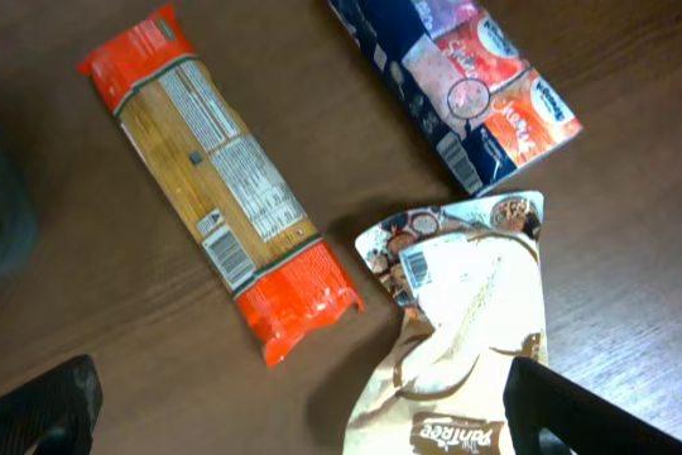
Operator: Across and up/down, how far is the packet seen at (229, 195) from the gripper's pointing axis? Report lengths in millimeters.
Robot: left 58 mm, down 37 mm
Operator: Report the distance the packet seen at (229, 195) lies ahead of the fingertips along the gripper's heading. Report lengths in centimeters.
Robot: roughly 22.2 cm
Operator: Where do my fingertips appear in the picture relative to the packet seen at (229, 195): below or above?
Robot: below
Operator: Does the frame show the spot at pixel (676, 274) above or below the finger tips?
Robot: above
